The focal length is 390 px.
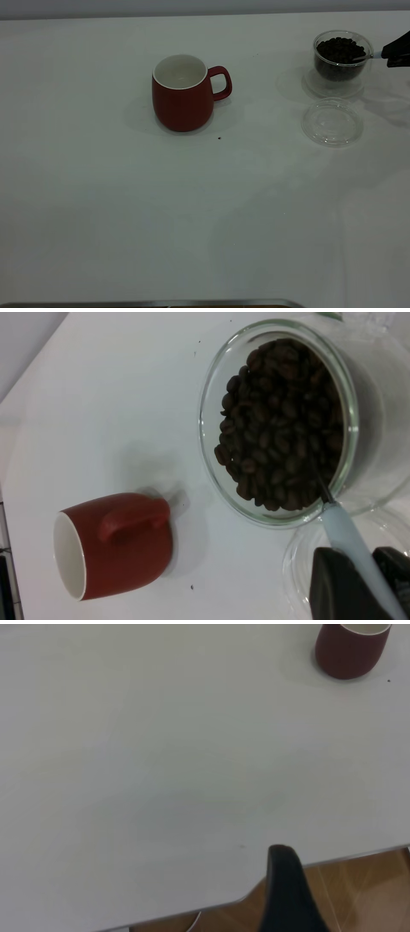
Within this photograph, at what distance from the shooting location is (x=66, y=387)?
0.520m

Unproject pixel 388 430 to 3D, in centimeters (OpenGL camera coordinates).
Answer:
(9.9, 2.0, -20.8)

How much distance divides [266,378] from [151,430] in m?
0.207

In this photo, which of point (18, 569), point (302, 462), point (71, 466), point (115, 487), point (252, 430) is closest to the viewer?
point (302, 462)

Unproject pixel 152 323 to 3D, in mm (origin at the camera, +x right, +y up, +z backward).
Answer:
(-44, 130, -351)

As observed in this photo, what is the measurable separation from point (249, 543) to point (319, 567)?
0.587ft

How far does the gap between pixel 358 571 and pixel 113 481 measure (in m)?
0.367

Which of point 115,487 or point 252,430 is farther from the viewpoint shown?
point 115,487

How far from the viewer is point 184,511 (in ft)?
1.153

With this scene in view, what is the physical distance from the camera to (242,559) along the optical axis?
30.1 cm

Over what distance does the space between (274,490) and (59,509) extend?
1.609 feet

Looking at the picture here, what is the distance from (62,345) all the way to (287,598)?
0.421 m

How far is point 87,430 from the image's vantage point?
0.487 m

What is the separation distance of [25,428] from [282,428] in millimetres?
609

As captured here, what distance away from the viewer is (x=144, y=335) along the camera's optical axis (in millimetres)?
362

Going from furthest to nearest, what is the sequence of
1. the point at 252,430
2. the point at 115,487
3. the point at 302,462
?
1. the point at 115,487
2. the point at 252,430
3. the point at 302,462

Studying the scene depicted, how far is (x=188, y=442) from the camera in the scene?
334 mm

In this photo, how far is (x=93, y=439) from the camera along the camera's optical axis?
0.475 meters

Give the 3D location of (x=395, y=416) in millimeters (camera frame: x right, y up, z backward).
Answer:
(101, 28, -205)

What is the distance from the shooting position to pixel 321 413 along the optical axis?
6.67 inches

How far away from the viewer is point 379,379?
20.7 cm
